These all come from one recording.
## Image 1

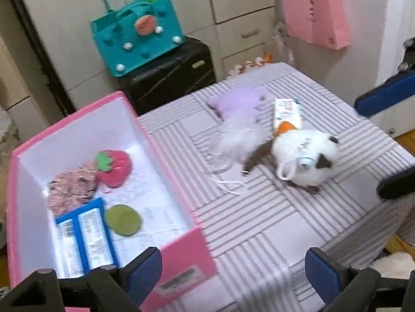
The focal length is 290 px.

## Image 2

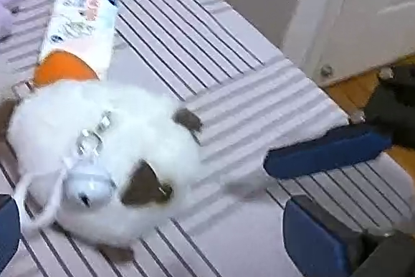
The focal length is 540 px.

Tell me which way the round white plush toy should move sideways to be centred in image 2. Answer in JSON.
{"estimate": "right"}
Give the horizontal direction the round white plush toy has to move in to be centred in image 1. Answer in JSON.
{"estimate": "left"}
